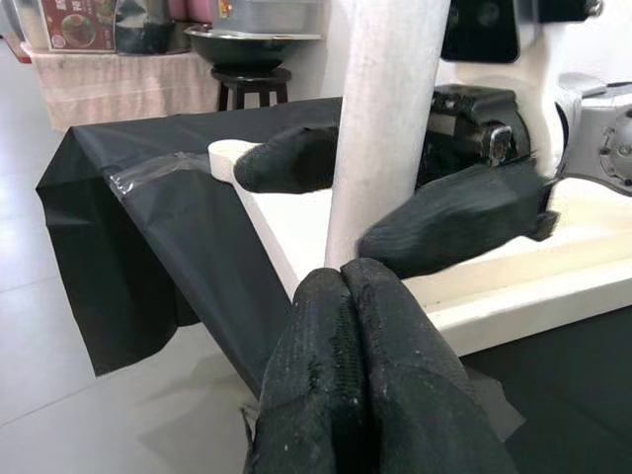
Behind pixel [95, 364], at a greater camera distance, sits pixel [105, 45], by 9.5 in.
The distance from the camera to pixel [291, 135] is 6.4 in.
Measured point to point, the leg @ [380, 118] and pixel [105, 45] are 45.4 in apart.
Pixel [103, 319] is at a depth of 27.2 in.
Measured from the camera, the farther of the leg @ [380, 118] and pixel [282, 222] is pixel [282, 222].
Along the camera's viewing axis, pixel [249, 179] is 6.3 in out.
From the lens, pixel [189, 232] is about 13.4 in away.
